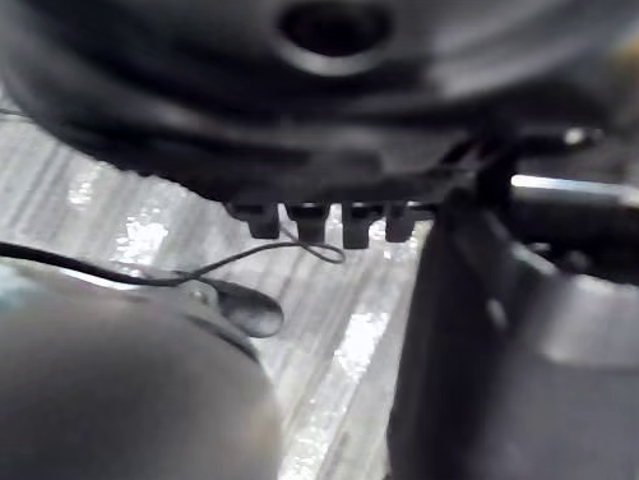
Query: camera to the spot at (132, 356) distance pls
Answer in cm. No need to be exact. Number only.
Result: 12
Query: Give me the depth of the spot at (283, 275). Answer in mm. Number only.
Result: 621
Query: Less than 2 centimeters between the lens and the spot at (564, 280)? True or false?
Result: False.
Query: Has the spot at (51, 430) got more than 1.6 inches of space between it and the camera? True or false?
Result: True.
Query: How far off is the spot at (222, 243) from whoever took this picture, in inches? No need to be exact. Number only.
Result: 24
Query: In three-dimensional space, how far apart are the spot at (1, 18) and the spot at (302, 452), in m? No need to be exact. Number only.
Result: 0.68
